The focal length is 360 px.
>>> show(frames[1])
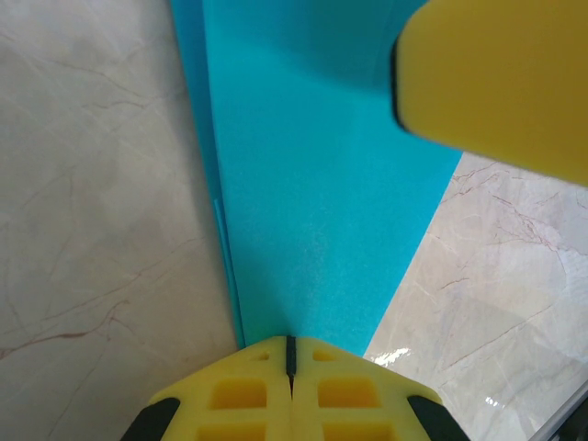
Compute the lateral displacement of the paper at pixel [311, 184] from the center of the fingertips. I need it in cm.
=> Right by 0.5 cm
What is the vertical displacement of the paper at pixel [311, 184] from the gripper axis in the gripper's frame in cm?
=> Up by 4.2 cm
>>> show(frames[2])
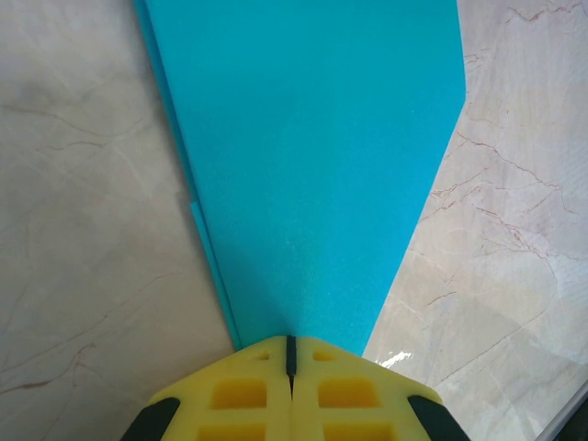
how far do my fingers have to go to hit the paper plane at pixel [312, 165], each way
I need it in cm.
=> Right by 0.5 cm, then up by 4.6 cm, then forward by 1.6 cm
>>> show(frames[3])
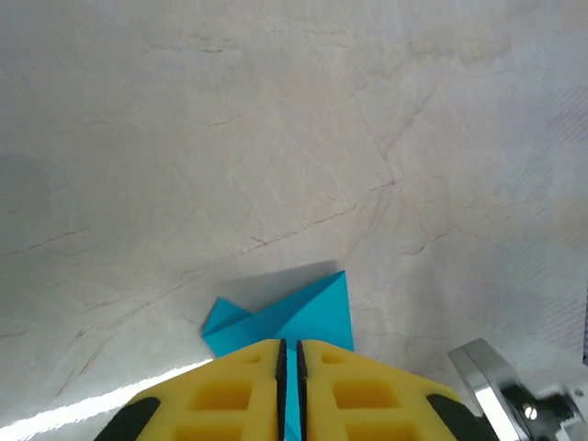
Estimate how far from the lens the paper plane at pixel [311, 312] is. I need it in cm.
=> 16.5 cm
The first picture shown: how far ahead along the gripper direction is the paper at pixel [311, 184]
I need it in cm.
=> 1.4 cm
